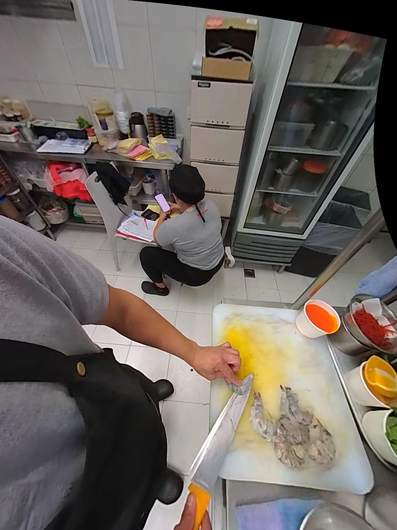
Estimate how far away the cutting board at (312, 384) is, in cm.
48.0
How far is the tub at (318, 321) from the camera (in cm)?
55.0
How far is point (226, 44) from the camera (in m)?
0.922
